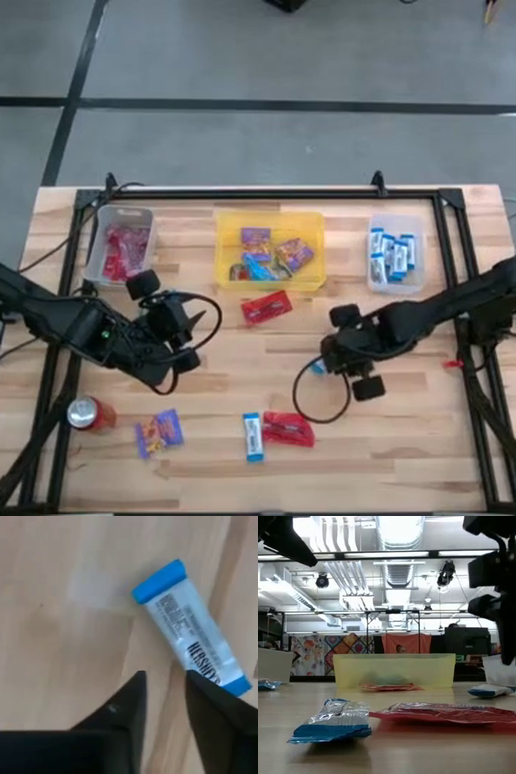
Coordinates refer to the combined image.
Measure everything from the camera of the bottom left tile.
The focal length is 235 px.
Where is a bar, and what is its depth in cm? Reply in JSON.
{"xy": [191, 636], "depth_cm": 14.1}
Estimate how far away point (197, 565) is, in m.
0.148
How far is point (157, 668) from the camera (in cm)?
15.2
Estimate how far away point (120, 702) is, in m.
0.074
